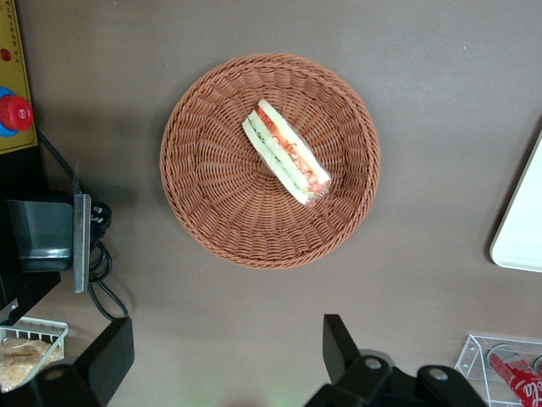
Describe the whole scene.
A wrapped sandwich lies in a round reddish-brown wicker basket on a plain grey surface. Around the edges are a yellow panel with a red button, a white basket with a wrapped item, part of a white object and a clear container with red cans. Black gripper parts show along the bottom.
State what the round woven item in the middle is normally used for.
Holding or serving items such as food
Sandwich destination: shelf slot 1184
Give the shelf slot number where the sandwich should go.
1184
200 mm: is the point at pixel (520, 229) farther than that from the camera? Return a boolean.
true
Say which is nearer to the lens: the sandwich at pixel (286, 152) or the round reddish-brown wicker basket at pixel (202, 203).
the sandwich
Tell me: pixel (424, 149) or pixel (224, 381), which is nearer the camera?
pixel (424, 149)
